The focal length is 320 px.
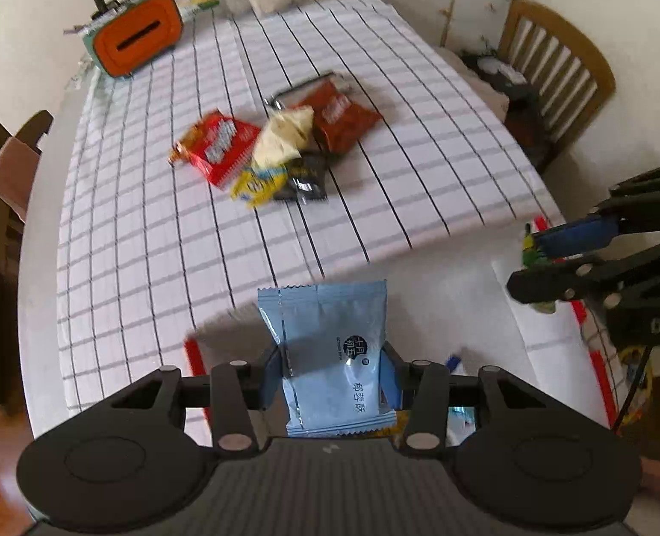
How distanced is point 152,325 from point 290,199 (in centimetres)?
20.6

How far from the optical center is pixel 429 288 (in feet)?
0.994

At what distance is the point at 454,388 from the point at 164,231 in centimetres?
35.7

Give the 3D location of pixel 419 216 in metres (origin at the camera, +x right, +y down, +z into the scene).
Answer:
(0.097, -0.056, 0.337)

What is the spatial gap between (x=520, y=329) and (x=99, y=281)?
48.9cm

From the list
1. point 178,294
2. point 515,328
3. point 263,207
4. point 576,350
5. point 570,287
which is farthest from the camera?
point 263,207

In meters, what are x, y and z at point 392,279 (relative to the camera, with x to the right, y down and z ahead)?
(0.048, 0.009, 0.243)

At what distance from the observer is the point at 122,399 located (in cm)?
6.9

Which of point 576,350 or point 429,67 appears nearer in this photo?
point 576,350

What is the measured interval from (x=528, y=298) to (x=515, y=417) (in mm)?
90

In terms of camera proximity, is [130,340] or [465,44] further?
[465,44]

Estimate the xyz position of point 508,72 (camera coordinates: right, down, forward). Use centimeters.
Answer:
(58.3, -64.1, 78.0)

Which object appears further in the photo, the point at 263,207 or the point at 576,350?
the point at 263,207

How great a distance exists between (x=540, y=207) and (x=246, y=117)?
0.409 m

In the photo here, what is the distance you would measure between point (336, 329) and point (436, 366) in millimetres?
52

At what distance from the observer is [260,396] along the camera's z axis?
9.6 centimetres

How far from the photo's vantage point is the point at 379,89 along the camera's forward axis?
411 millimetres

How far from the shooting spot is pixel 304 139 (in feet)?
1.114

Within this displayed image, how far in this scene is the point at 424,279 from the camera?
27.3 centimetres

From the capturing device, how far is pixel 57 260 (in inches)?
13.37

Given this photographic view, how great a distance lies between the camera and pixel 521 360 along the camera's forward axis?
275 millimetres

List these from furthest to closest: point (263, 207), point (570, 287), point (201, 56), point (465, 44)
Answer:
point (465, 44) > point (201, 56) > point (263, 207) > point (570, 287)

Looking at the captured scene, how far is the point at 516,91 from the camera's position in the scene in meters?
0.764
